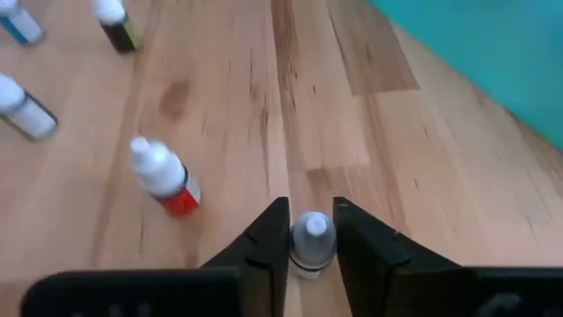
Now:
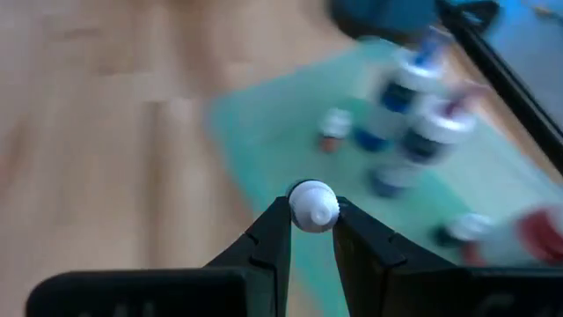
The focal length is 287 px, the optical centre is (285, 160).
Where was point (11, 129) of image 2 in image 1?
out of view
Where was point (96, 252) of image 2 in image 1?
[235, 17]
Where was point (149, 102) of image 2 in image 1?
out of view
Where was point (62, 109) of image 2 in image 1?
out of view
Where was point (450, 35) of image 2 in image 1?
out of view
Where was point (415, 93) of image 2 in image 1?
out of view
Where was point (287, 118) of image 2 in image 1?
out of view
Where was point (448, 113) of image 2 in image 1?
out of view
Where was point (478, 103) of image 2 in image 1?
out of view
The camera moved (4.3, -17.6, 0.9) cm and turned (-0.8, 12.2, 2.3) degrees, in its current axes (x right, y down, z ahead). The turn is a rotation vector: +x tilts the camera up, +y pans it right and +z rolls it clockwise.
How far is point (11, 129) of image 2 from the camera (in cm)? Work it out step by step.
In image 1: out of view, so can't triangulate
Depth ≈ 23.5 cm
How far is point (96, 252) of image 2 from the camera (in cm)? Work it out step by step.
In image 1: (235, 17)
Lens distortion: small
Corrected for the turn = (235, 17) rotated by (0.8, -12.2, -2.3) degrees = (162, 6)
Shift in y = 6 − 252 = -246 px
Pixels from centre = 6 − 160 = -154 px
Depth = (focal length × move down − pixels from centre × move ahead) ÷ shift = (287 × (-17.6) − (-154) × 0.9) ÷ (-246) = (-5051.2 − (-138.6)) ÷ (-246) = -4912.6 ÷ (-246) = 20.0 cm
